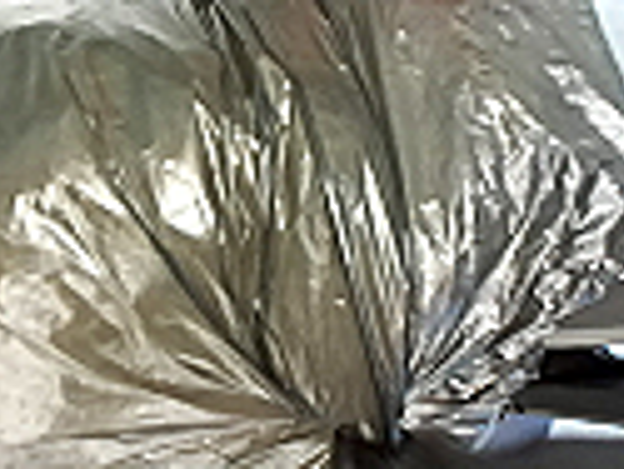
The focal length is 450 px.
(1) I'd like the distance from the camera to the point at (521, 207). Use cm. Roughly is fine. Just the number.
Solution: 14
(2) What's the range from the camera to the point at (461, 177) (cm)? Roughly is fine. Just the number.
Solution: 13
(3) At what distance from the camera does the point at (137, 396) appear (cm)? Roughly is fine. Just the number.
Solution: 12
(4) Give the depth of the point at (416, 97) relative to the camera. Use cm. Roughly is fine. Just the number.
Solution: 13
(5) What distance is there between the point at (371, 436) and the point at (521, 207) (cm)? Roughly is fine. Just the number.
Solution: 8
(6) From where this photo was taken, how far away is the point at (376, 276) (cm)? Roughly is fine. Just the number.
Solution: 12
